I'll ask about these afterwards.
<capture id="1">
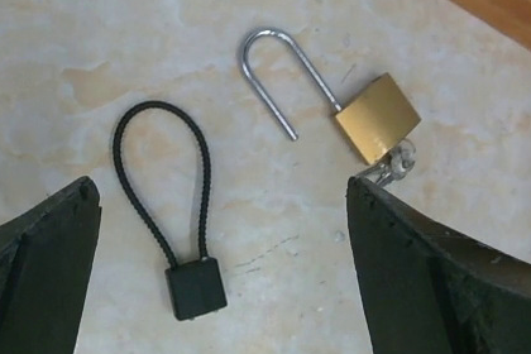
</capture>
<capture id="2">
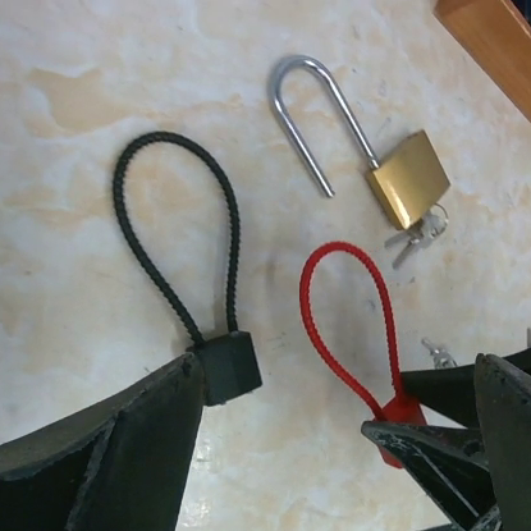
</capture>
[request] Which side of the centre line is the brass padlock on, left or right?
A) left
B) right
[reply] B
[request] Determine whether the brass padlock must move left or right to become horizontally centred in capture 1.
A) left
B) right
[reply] A
